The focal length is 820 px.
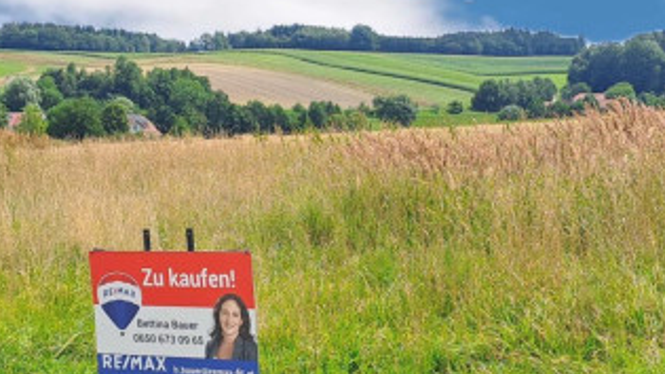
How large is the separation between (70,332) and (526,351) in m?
3.74

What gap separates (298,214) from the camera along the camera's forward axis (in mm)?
9609

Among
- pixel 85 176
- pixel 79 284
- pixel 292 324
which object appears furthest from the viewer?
pixel 85 176

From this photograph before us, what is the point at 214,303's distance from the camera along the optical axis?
11.1 feet

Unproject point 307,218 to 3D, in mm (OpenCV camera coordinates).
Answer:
(-284, 356, 9490)

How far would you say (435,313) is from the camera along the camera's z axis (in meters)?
6.37

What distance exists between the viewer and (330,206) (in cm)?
957

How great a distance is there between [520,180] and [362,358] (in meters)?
3.43

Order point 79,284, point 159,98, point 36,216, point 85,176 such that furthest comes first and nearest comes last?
point 159,98 > point 85,176 > point 36,216 > point 79,284

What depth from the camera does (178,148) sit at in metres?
17.2

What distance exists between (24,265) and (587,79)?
126 ft

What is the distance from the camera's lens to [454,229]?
8054 mm

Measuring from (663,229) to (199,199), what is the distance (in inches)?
244

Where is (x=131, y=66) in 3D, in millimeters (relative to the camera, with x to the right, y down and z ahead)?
(-19294, -11700, 78946)

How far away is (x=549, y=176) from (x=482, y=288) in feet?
7.60

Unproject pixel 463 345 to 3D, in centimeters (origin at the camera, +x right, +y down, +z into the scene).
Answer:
(91, 108, 566)

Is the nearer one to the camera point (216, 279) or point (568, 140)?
point (216, 279)

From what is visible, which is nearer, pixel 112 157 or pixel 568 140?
pixel 568 140

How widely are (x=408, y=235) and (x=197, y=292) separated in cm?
526

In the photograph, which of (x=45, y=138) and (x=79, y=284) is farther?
(x=45, y=138)

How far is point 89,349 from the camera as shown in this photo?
6599mm

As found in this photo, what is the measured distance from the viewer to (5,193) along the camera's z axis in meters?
13.6

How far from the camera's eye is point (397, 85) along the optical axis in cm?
7875
